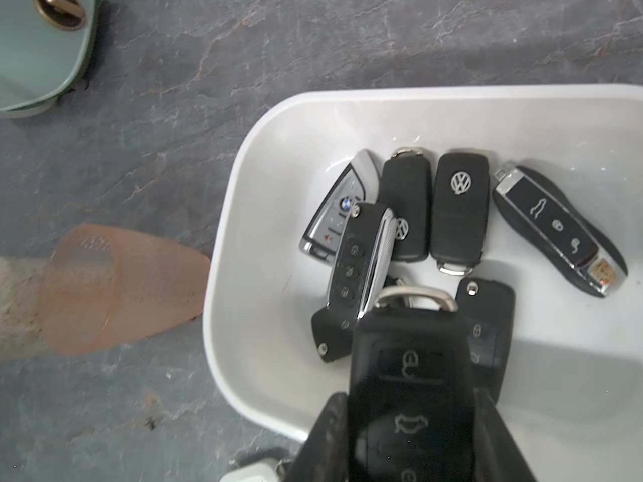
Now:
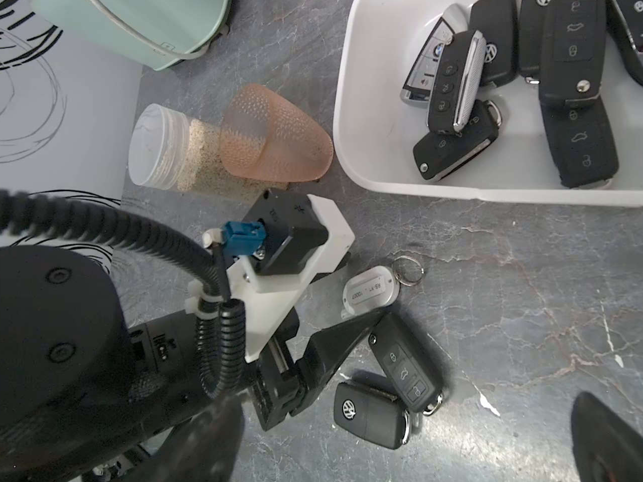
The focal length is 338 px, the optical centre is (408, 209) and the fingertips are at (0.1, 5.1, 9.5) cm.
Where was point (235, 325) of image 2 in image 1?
out of view
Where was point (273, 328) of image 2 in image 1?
out of view
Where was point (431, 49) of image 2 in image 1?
[337, 200]
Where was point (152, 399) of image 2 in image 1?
out of view
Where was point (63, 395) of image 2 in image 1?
out of view
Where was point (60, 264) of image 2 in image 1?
out of view
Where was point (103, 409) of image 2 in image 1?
out of view
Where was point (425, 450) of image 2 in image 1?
out of view
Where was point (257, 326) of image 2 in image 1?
out of view
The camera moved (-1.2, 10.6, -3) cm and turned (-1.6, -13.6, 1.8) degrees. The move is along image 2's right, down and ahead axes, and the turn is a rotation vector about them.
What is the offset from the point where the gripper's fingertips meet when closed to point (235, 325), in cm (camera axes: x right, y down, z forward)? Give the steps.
Same point in image 1: out of view, so can't triangulate
Estimated depth ≈ 14.6 cm
Right of the camera ≈ -7.5 cm
Down from the camera ≈ 4.7 cm
From the fingertips = (right, down, depth) - fingertips = (-7.5, 4.7, 14.6) - (0.1, 5.1, 9.5) = (-7.6, -0.4, 5.1) cm
Between the fingers? no
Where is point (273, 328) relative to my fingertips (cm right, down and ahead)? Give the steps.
Same point in image 1: out of view, so can't triangulate
Estimated depth ≈ 18.7 cm
Right of the camera ≈ -7.5 cm
Down from the camera ≈ 6.2 cm
From the fingertips = (right, down, depth) - fingertips = (-7.5, 6.2, 18.7) - (0.1, 5.1, 9.5) = (-7.6, 1.1, 9.2) cm
Between the fingers? no
